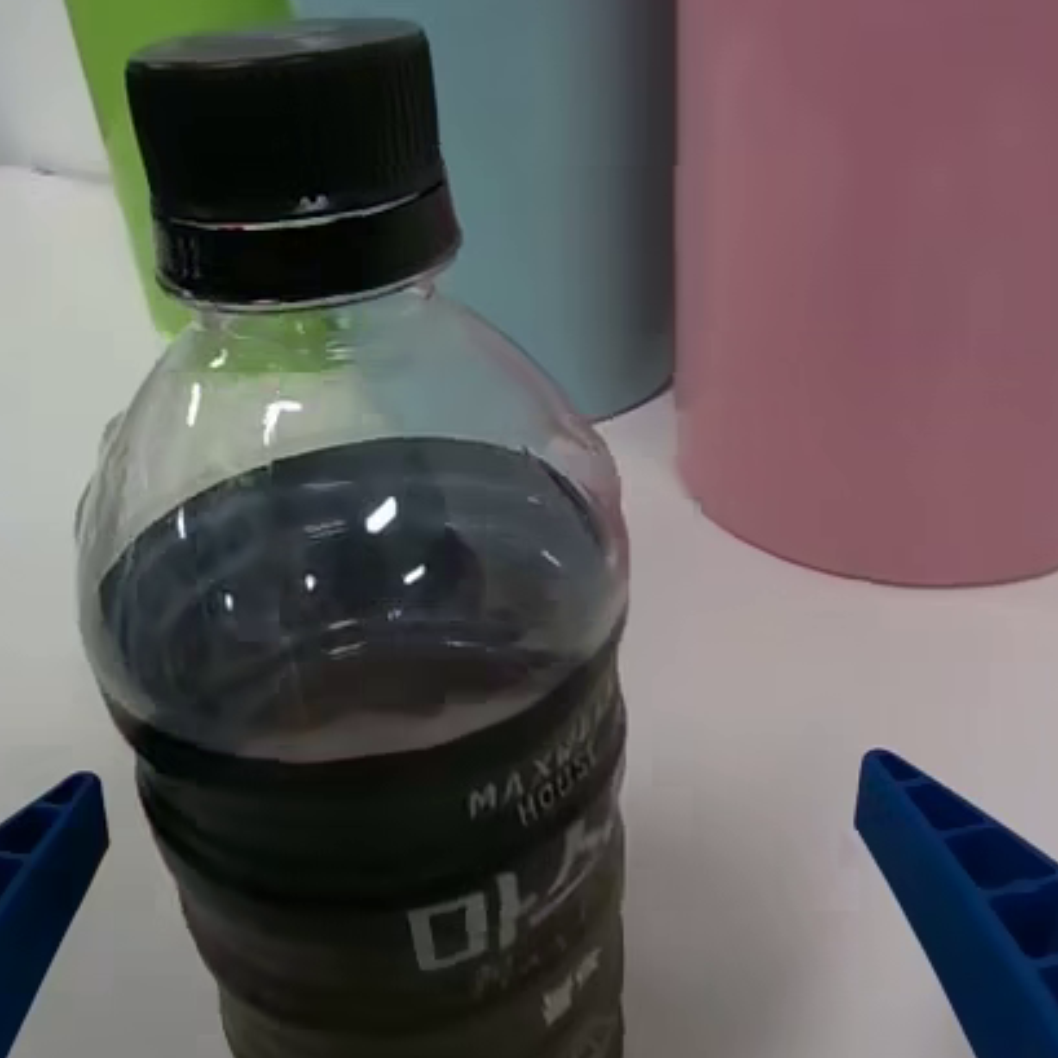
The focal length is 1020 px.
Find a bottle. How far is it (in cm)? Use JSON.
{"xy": [358, 619], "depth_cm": 10.3}
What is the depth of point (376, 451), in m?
0.10
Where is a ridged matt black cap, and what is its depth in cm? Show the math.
Location: (303, 161)
Opposite edges: (151, 185), (437, 138)
Span in pixels = √((437 − 151)² + (185 − 138)²) = 290 px
True span ≈ 2.8 cm
Distance from the camera = focal length × true span / span in pixels = 1020 × 2.8 / 290 = 9.8 cm
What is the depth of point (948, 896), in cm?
11.5
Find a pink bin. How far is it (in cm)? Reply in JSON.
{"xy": [893, 182], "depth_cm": 24.9}
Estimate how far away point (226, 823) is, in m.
0.11
